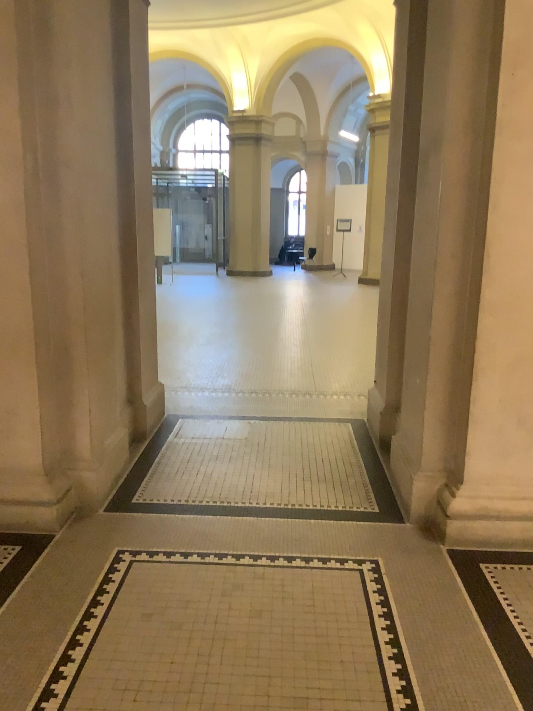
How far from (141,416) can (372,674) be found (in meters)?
2.47

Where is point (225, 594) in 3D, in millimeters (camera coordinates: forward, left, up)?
(2447, 168, -1023)

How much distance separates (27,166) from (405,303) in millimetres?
2439

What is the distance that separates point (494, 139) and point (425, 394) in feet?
4.10

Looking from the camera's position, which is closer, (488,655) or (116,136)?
(488,655)

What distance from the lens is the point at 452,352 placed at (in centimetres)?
294

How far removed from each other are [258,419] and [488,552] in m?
2.16

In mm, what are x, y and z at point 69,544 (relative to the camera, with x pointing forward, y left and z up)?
(2809, 933, -936)

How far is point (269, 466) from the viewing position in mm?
3770

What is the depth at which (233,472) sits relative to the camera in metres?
3.68

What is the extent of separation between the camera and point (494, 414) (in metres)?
2.82

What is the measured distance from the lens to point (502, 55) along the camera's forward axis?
254cm

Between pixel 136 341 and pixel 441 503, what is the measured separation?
2.17m

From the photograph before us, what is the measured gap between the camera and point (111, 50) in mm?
3139

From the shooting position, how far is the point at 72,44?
288 centimetres

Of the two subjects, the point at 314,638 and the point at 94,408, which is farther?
the point at 94,408

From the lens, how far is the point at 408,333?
152 inches

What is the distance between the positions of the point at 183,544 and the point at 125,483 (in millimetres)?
794

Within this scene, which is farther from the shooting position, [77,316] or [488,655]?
[77,316]

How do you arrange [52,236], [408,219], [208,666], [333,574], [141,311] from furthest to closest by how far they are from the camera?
[141,311] → [408,219] → [52,236] → [333,574] → [208,666]

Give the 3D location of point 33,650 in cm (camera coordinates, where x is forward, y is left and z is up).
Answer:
(211, 83, -108)

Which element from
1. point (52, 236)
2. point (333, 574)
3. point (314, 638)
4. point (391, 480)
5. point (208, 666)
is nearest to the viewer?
point (208, 666)

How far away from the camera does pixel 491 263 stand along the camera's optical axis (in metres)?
2.68
